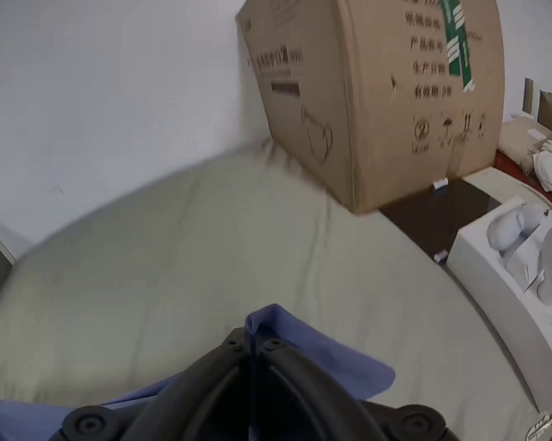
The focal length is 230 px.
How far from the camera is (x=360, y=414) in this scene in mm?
46

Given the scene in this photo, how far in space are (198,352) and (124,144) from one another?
2.635 feet

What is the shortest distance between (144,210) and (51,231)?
2.172 feet

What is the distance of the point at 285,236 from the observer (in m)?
0.416

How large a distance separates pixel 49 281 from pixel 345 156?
85.5 centimetres

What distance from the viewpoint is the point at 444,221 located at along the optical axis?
1.178 feet

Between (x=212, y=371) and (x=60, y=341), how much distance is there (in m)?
0.501

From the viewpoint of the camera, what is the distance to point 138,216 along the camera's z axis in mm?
612

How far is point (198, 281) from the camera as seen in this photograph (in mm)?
366

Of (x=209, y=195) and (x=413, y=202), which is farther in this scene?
(x=209, y=195)

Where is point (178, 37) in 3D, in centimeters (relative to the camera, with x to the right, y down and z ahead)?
(-31.3, -63.9, 59.6)

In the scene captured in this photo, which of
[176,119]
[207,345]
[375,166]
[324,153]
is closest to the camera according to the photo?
[207,345]

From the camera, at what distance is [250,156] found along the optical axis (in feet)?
2.545

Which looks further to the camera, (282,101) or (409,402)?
(282,101)

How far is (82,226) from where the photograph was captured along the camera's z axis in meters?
0.686

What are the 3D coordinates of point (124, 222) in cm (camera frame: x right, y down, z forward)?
(-45.8, 0.0, 60.8)

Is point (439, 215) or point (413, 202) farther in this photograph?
point (413, 202)

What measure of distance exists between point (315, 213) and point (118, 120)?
765 millimetres

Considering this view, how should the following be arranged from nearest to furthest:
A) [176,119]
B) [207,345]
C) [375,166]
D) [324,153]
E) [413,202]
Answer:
[207,345] → [375,166] → [413,202] → [324,153] → [176,119]

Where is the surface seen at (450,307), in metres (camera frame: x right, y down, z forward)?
(0.235, 0.109, 0.241)

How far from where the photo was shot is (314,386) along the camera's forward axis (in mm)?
60

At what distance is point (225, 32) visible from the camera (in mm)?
637

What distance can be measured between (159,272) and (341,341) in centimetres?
34.2
